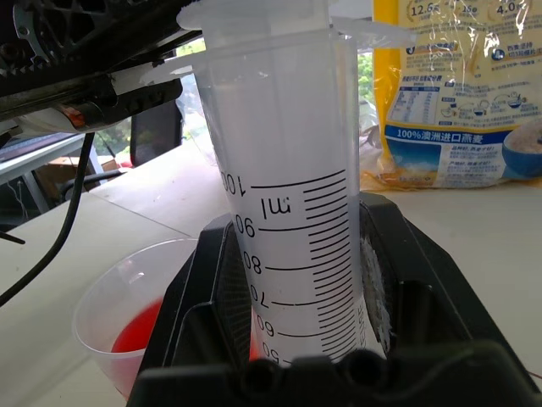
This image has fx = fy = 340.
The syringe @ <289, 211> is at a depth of 2.9 inches.
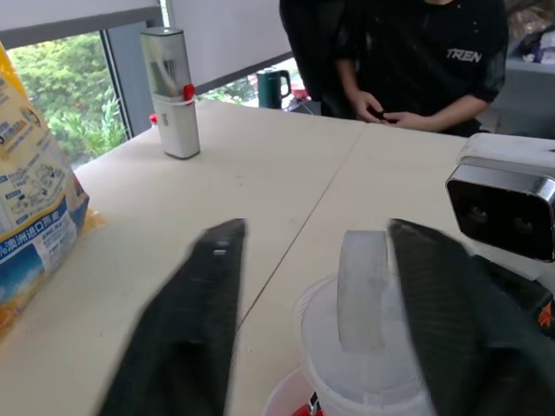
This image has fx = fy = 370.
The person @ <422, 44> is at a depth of 35.3 inches.
